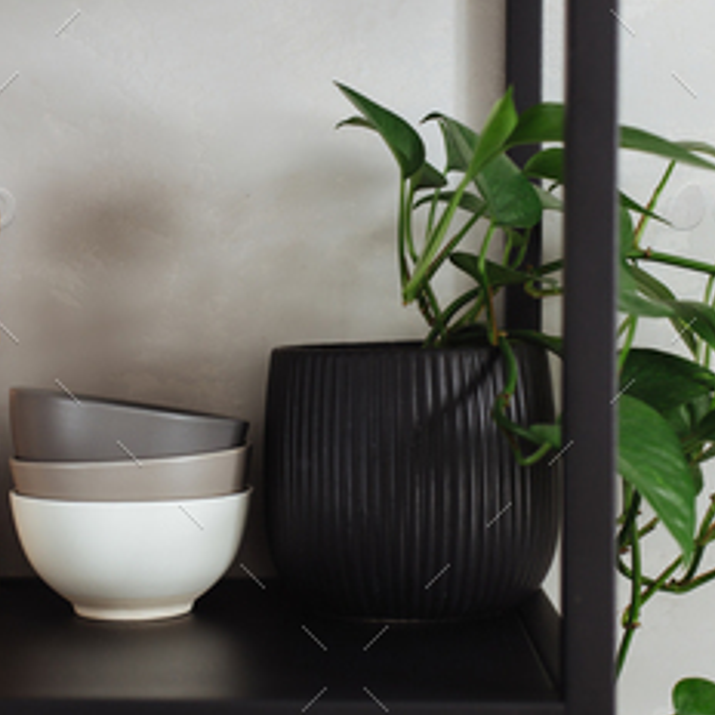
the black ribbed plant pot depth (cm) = 75.1
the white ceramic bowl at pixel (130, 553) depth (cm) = 76.0
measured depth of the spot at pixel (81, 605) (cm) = 78.9
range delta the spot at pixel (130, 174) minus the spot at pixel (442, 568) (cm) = 14.7
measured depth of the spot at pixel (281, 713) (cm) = 65.0
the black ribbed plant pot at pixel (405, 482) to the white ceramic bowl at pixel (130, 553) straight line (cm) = 13.3
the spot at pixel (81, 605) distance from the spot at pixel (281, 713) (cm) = 17.3
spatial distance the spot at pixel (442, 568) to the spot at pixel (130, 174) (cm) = 29.6
